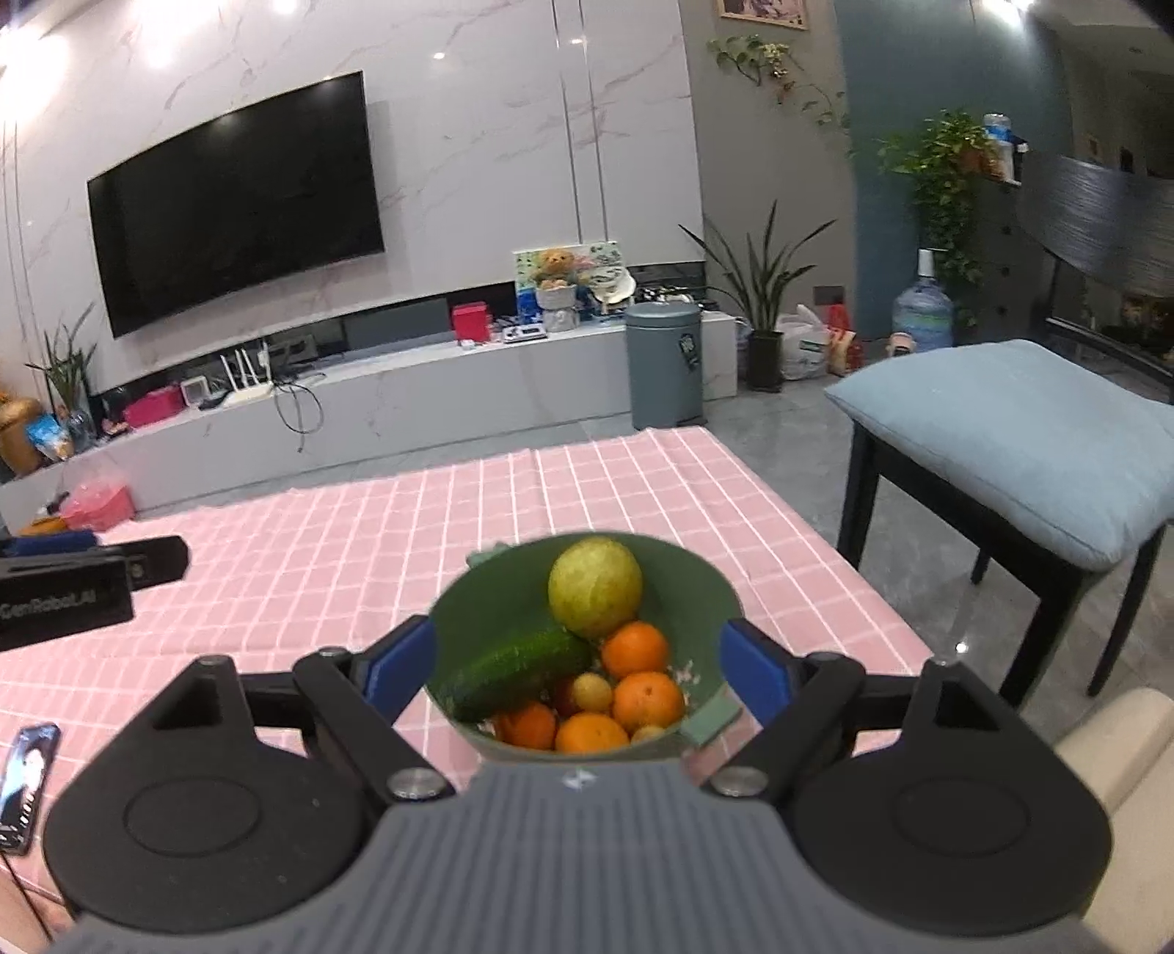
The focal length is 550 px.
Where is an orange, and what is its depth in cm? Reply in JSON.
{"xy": [637, 647], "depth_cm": 34.6}
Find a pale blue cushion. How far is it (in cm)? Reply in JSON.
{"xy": [1033, 435], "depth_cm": 39.9}
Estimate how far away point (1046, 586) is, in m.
0.384
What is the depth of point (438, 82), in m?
1.500
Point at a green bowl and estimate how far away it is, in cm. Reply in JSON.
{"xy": [495, 604], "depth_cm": 38.4}
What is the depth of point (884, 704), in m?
0.076
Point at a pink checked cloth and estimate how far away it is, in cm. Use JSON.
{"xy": [295, 571], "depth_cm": 53.6}
